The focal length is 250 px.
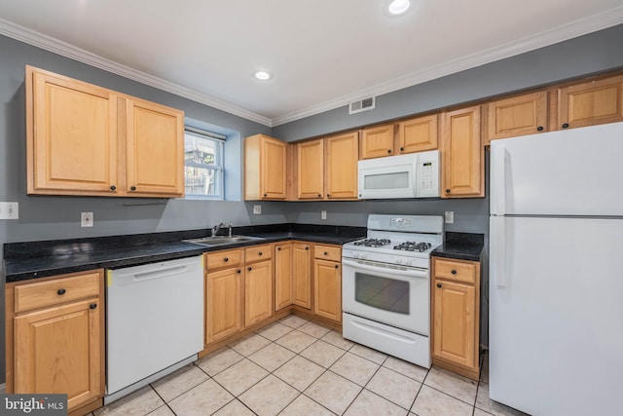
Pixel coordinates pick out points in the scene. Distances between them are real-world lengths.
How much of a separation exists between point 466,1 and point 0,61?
3.04 metres

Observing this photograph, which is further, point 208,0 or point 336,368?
point 336,368

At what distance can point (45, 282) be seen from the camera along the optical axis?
1431mm

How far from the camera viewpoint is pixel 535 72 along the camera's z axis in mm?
1864

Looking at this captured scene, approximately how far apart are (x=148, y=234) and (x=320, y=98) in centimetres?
230

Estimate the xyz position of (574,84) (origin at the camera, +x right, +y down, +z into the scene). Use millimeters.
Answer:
(1865, -876, 1799)

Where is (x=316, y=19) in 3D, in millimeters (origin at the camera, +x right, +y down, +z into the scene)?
(35, -1246, 1684)

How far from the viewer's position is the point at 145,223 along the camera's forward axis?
7.87ft

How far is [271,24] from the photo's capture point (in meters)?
1.73

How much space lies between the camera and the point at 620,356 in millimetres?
1297

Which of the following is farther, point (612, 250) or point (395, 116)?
point (395, 116)

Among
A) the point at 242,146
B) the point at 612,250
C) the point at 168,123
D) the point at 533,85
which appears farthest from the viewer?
the point at 242,146

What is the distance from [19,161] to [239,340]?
225 centimetres

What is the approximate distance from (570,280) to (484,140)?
47.8 inches

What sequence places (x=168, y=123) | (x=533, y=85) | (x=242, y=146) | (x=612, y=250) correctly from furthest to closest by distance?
(x=242, y=146), (x=168, y=123), (x=533, y=85), (x=612, y=250)

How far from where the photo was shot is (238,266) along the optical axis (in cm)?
248

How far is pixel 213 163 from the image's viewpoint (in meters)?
3.29

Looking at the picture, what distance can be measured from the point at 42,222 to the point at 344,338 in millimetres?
2693

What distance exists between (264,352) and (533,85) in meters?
3.06

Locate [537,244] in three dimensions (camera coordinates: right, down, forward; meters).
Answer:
(1.33, 0.21, 1.49)

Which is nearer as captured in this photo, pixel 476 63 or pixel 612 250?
pixel 612 250

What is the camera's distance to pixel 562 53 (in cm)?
178

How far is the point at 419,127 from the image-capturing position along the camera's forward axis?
2475 mm
